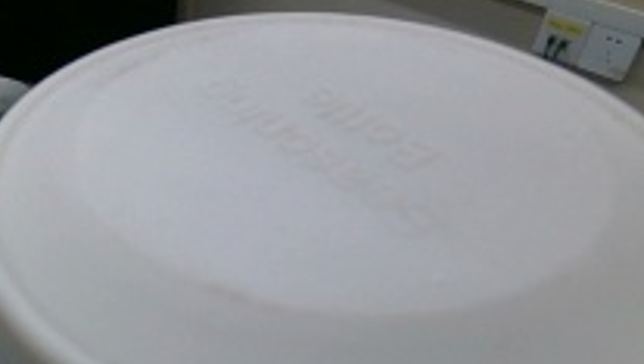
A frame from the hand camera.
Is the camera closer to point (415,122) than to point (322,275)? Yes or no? No.
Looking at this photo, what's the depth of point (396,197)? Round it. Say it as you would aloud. Three inches.
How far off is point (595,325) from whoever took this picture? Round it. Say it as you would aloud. Three inches.
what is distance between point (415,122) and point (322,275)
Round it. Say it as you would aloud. One inch.
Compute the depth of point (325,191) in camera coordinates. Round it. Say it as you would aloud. Three inches.
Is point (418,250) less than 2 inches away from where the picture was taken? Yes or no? No.
